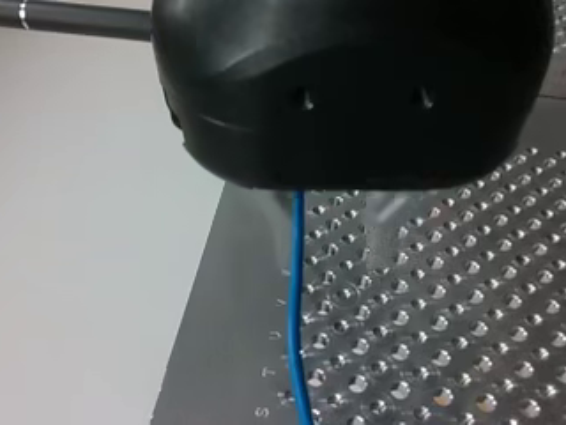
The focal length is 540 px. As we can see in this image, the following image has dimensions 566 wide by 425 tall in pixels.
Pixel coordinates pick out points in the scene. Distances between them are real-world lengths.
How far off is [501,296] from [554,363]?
0.04 metres

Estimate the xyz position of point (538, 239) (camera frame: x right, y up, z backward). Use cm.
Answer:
(15.2, -1.6, -31.7)

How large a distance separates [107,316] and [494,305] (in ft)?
0.69

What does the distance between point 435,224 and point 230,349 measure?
0.14 meters

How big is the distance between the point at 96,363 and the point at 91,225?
4.14 inches

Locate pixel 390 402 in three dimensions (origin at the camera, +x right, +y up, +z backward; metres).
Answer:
(0.050, -0.089, -0.249)

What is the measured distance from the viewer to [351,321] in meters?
0.28

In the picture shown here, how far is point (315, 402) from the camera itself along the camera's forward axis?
0.25 m

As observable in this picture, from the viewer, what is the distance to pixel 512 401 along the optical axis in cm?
24.9

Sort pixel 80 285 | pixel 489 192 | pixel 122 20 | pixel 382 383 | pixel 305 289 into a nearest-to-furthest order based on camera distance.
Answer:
pixel 382 383, pixel 305 289, pixel 80 285, pixel 489 192, pixel 122 20

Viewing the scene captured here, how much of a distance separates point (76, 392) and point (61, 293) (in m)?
0.07

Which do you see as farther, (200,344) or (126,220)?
(126,220)

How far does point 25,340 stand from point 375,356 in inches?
7.24

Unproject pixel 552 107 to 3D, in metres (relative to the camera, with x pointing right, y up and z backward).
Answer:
(0.204, 0.080, -0.407)

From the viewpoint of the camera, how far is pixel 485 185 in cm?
34.7

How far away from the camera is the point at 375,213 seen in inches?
12.97

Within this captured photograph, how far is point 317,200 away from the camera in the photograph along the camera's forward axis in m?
0.34

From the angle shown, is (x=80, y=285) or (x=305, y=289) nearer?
(x=305, y=289)

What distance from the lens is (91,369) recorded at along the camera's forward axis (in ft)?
0.90

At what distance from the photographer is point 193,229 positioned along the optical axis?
345 millimetres

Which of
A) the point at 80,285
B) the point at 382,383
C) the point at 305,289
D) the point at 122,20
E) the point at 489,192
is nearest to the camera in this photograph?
the point at 382,383

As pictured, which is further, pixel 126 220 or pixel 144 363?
pixel 126 220

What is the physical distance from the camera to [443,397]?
25.1 cm
